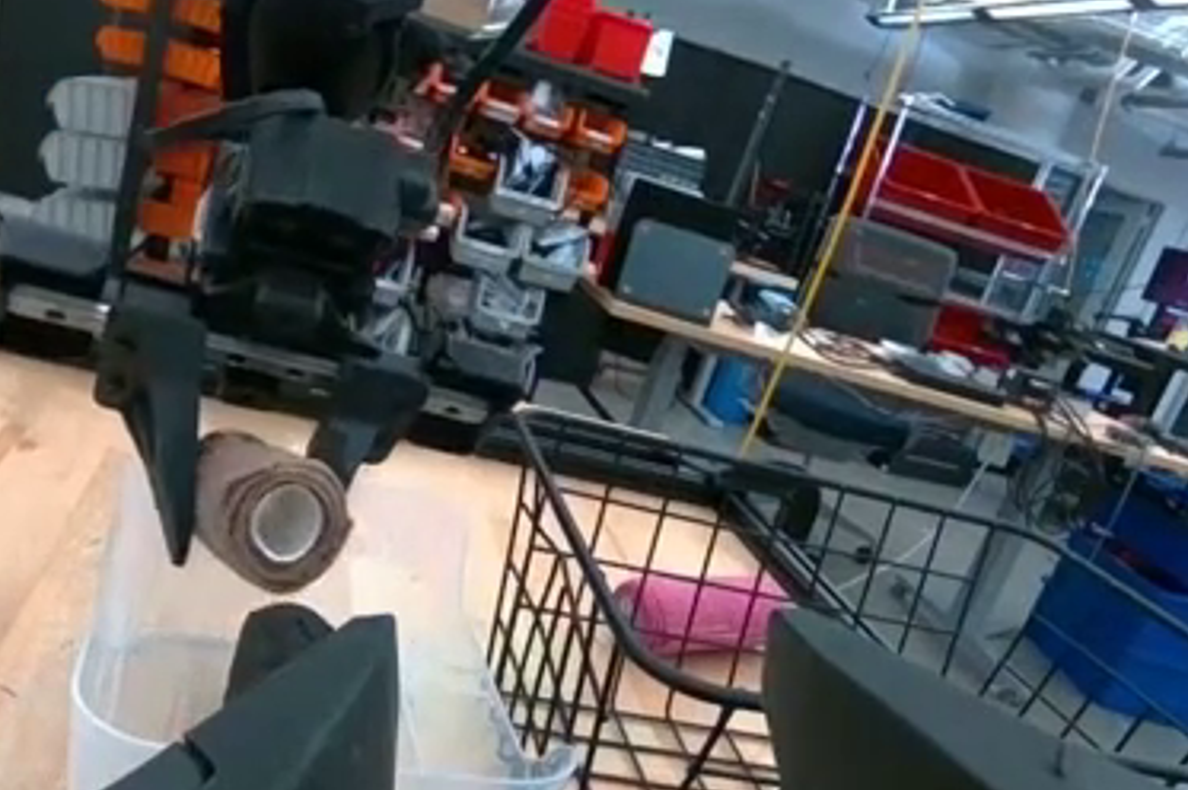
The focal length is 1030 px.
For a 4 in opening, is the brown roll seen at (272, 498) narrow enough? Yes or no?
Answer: Yes.
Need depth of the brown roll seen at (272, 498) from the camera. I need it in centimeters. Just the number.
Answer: 30.6
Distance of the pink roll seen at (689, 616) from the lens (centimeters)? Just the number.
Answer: 58.8
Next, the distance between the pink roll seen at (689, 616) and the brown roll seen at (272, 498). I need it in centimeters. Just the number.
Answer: 34.4
